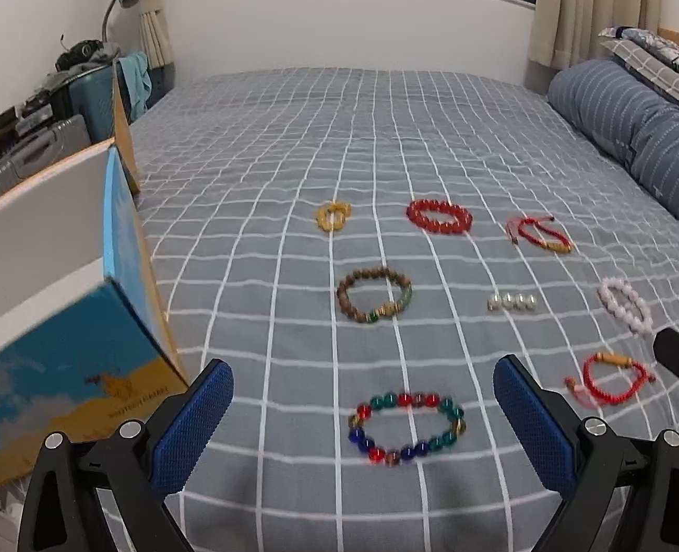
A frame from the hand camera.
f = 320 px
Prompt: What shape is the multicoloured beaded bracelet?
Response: It is a round loop that looks oval from this angle.

Prompt: Could you estimate how far point (329,192) is from the camera (centimeters)? A rough figure will do. Tell me briefly.
Response: The picture puts point (329,192) at a depth of 40 cm.

Prompt: Which is the far one, the grey checked bed located at (418,150) or point (264,225)? Answer in a sentence.
Response: Given the grey checked bed located at (418,150) and point (264,225), the farther one from the lens is the grey checked bed located at (418,150).

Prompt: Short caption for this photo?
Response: Bracelets laid out on a bed

Prompt: Judging by depth only, is point (255,9) nearer to the viewer than point (292,508)?
Response: no

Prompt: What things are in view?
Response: Bracelets, pearly bead clip, open box, bed, pillows, curtains, suitcases, gripper fingers

Prompt: For this image, determine the depth of point (409,70). In centimeters, please. A rough figure will do. Tell me briefly.
Response: The distance between the lens and point (409,70) is 99 cm.

